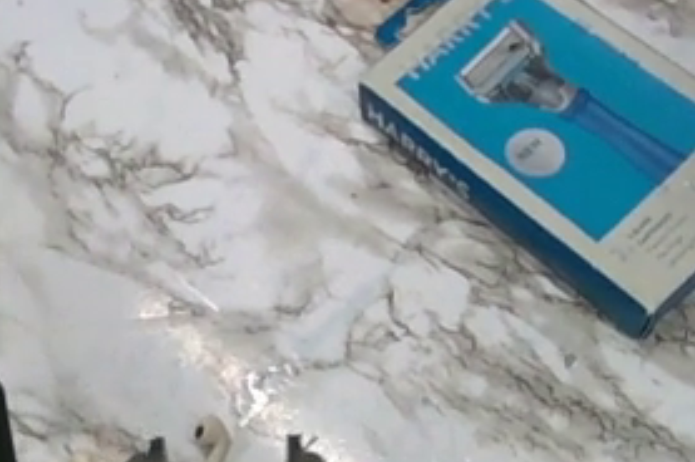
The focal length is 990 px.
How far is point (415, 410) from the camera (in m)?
0.472
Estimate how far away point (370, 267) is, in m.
0.503
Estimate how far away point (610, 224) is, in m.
0.457
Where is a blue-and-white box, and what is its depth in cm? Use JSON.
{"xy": [595, 151], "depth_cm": 47.4}
